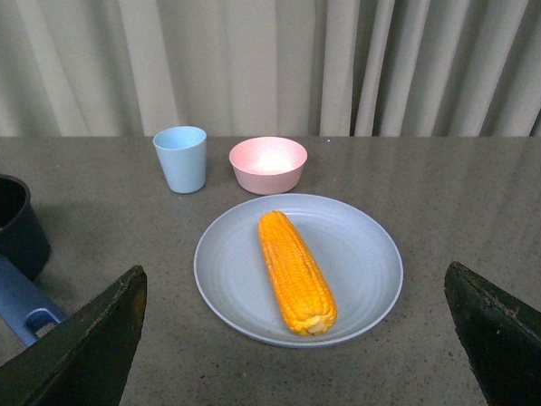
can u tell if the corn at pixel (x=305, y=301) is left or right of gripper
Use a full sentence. To bring the tool in line with the corn, nudge it right.
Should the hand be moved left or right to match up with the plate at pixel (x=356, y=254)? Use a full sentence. Measured against the claw, the plate lies right.
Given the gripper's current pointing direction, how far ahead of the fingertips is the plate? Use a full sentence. Looking down the gripper's axis, the fingertips are behind the plate by 10.4 inches.
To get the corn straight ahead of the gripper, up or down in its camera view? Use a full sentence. To be aimed dead at the corn, I should move in my camera view down.
